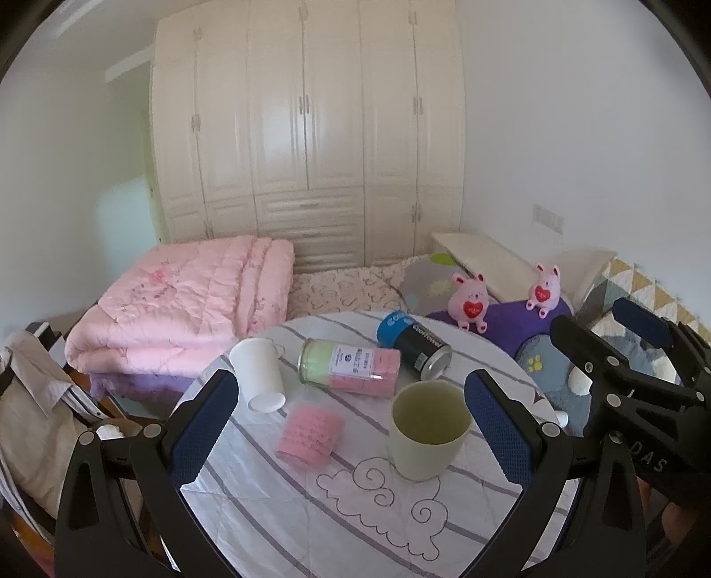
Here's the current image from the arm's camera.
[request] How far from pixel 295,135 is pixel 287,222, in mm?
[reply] Straight line: 631 mm.
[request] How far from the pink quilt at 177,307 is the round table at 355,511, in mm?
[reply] Straight line: 897 mm.
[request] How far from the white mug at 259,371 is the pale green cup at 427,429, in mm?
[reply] Straight line: 215 mm.
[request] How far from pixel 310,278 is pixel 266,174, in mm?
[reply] Straight line: 825 mm.
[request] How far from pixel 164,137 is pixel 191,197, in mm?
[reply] Straight line: 548 mm.
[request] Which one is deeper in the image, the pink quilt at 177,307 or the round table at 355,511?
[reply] The pink quilt is the farther one.
